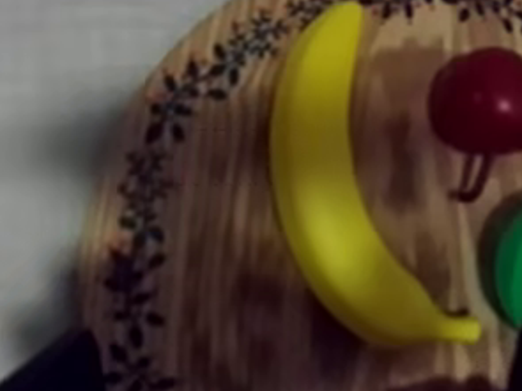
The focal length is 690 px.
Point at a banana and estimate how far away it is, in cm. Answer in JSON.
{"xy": [367, 287], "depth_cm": 25.4}
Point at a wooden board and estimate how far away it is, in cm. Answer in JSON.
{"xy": [246, 383], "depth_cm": 26.4}
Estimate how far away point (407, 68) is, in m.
0.30
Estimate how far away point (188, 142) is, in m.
0.27
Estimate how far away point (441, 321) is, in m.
0.27
